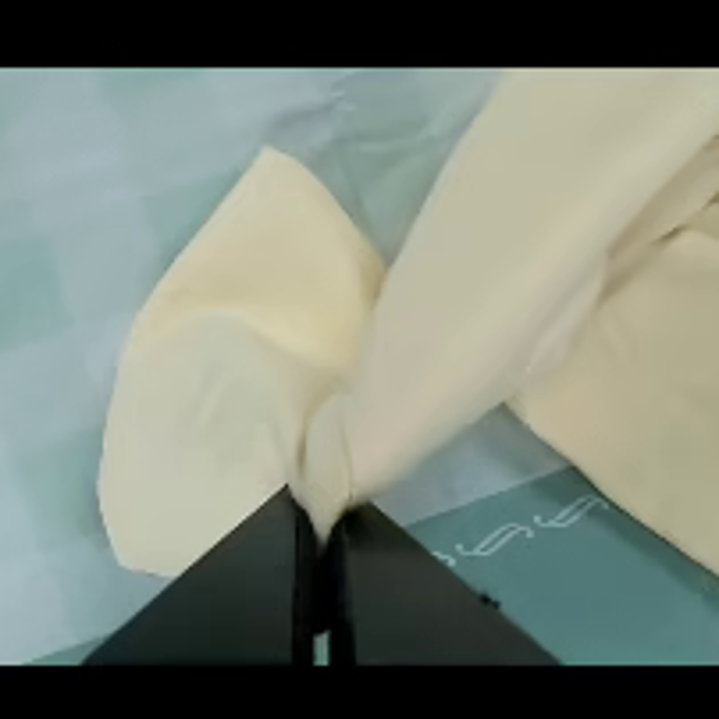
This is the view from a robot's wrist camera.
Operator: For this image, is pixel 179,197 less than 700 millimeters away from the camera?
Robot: yes
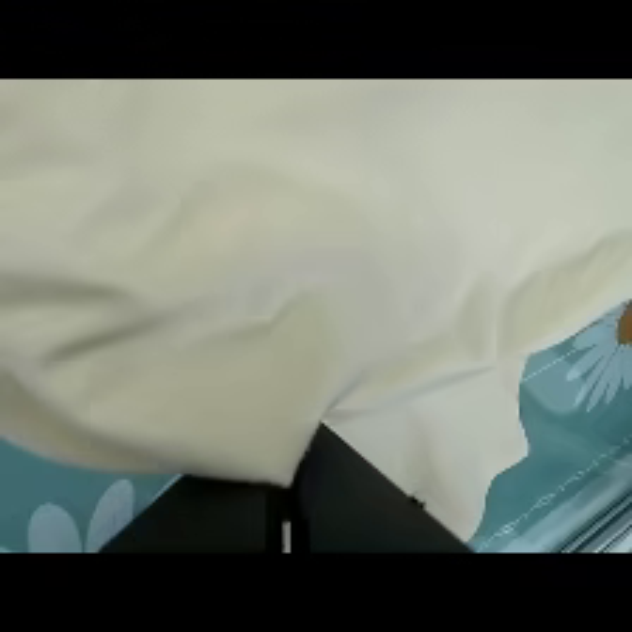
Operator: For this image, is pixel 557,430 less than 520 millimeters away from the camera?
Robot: yes
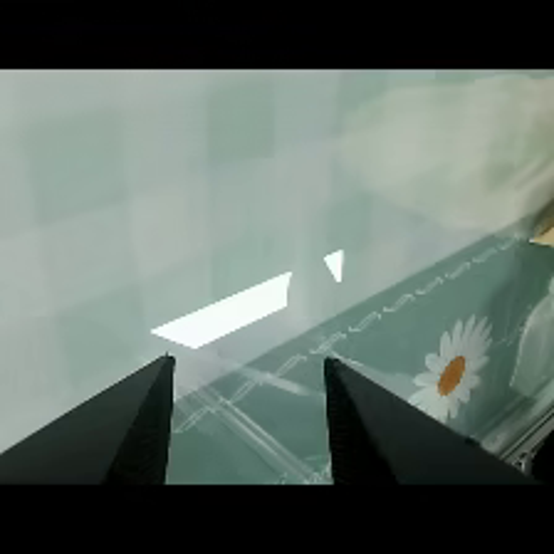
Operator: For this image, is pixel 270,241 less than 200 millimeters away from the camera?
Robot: no
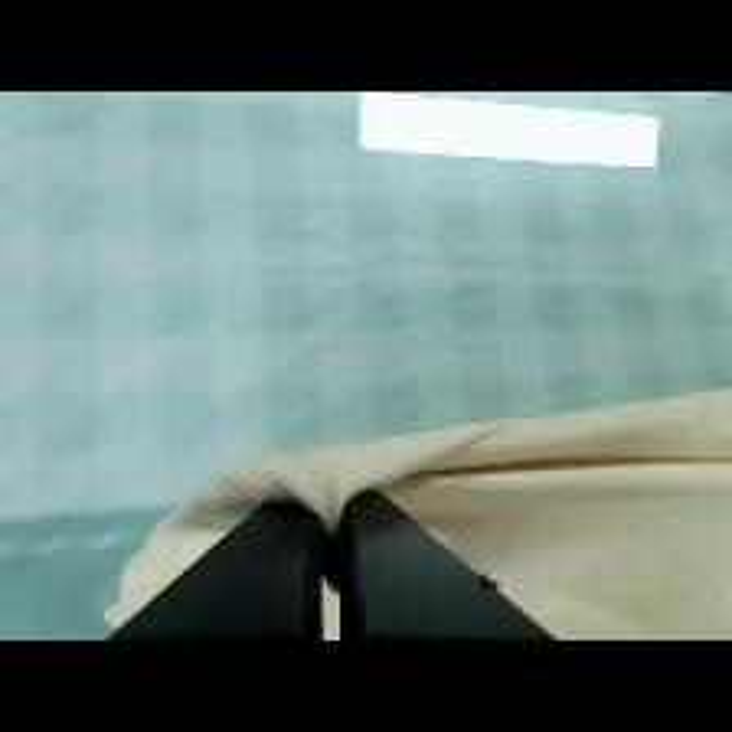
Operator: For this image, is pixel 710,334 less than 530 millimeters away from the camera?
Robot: no
